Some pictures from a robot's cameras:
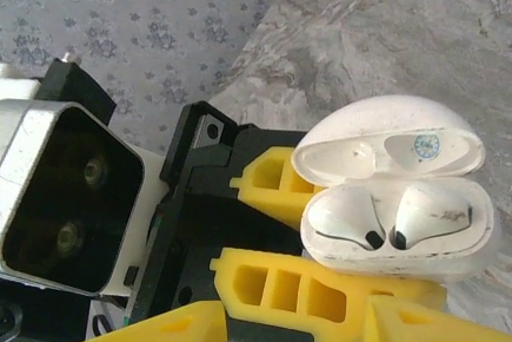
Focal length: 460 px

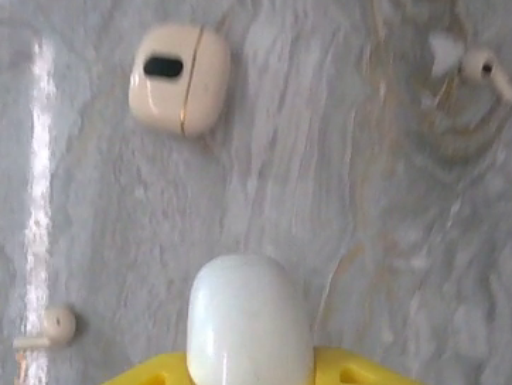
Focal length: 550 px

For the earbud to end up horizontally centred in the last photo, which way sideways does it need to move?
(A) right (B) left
B
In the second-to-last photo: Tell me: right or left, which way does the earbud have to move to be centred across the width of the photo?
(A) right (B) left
B
